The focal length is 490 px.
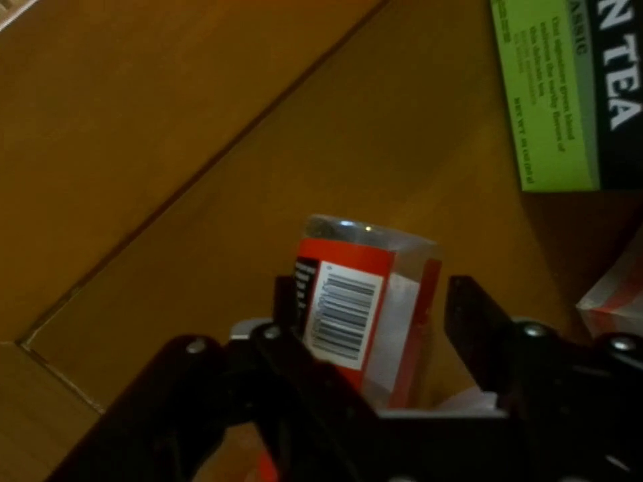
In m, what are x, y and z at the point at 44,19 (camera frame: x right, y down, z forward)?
(-0.098, -0.079, 0.168)

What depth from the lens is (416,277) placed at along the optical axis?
0.163m

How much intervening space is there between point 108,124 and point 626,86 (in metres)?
0.184

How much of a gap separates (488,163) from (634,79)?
0.071m

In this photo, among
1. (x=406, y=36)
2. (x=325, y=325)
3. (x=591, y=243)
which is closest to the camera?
(x=325, y=325)

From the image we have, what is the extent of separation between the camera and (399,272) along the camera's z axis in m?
0.159

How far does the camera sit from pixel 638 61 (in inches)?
6.70

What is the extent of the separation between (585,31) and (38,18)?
194 millimetres

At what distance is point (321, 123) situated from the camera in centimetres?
20.9

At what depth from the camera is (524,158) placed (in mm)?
229

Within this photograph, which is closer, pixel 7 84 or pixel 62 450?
pixel 7 84

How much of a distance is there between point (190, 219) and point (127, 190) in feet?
0.087

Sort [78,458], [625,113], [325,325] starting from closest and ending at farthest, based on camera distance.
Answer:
[78,458] < [325,325] < [625,113]

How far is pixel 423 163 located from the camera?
22.6 cm

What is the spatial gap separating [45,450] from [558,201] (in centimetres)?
25.4

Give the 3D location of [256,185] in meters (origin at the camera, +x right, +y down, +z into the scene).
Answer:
(-0.027, -0.023, 0.202)

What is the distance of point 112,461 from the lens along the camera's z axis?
0.079 m

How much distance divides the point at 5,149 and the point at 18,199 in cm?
1.8

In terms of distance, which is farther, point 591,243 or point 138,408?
point 591,243

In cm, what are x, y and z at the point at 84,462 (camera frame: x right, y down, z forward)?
(-3.9, 3.6, 7.8)

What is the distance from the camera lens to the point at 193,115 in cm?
19.0

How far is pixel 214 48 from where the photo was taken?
0.624ft

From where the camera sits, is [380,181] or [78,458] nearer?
[78,458]
